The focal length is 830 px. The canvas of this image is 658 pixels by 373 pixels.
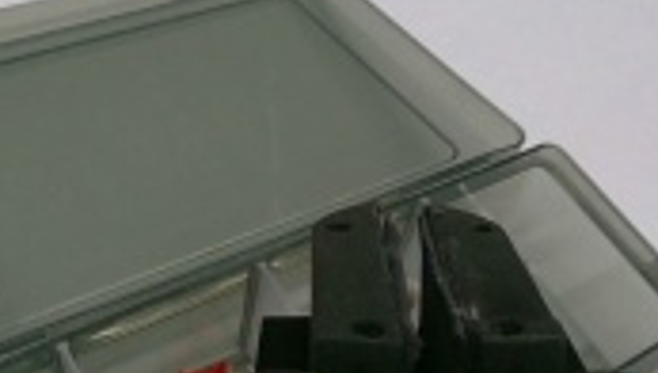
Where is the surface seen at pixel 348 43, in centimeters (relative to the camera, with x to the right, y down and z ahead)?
(0.7, -4.9, 29.6)

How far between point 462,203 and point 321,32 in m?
0.096

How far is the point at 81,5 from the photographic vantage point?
0.289 metres

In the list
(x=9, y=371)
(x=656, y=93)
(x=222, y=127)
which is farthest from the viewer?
(x=656, y=93)

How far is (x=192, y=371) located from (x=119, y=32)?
0.421 ft

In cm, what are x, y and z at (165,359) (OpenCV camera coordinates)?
(-4.3, 4.6, 21.4)

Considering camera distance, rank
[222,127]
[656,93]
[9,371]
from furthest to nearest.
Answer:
[656,93] → [222,127] → [9,371]

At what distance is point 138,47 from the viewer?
0.283m

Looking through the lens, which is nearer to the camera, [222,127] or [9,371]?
[9,371]

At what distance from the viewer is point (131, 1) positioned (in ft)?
0.966

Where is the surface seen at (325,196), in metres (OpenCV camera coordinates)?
(-0.001, 0.003, 0.253)

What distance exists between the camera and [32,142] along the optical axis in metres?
0.249

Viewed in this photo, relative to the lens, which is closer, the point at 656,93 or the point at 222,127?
the point at 222,127

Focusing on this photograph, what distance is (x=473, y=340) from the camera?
8.0 cm

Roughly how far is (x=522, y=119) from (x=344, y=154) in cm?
7.6

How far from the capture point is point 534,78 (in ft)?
1.041

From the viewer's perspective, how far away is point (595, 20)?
35.0 centimetres

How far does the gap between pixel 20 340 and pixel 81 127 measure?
98 millimetres

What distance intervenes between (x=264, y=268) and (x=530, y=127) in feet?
0.476

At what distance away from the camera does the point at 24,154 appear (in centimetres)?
24.5

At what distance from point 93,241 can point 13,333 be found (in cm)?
5.5

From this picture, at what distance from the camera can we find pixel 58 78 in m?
0.268
